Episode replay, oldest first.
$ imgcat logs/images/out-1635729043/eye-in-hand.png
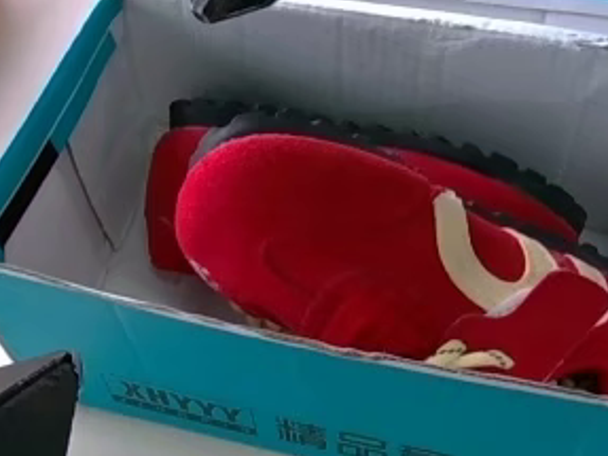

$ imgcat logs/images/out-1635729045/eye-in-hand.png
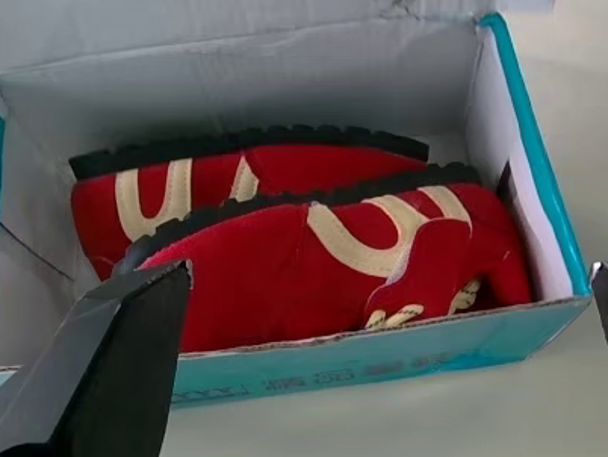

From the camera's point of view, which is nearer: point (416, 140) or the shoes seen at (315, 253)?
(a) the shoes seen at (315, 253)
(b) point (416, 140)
a
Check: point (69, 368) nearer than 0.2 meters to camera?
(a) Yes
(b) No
a
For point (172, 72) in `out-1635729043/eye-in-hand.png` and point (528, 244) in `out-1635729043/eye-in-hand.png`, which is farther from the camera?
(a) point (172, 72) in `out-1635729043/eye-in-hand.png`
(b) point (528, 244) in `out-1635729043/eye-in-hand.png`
a
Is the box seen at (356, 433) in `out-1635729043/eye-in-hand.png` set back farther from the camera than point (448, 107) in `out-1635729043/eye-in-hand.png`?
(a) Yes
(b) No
b
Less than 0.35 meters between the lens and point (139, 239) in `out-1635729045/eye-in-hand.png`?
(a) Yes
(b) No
a
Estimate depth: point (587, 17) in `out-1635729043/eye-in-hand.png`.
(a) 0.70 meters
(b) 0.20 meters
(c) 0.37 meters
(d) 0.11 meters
c
